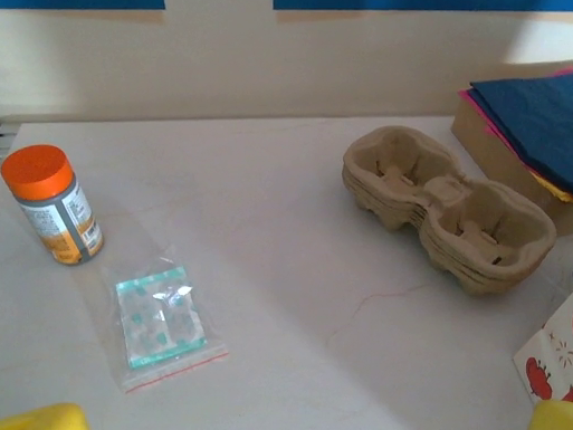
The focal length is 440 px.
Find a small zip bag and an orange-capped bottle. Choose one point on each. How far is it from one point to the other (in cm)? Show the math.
Small zip bag: at (159, 326), depth ≈ 39.5 cm
Orange-capped bottle: at (50, 204), depth ≈ 37.0 cm
Offset in the image plane ≈ 13.6 cm
Depth offset = 39.5 - 37.0 = 2.5 cm
Straight-line distance = sqrt(offset in the image plane^2 + depth offset^2) = sqrt(13.6^2 + 2.5^2) = 13.8 cm
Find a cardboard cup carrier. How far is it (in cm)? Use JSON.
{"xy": [450, 207], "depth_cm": 41.5}
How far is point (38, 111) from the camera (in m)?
0.59
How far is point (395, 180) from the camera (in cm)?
48.9
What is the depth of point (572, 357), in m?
0.32
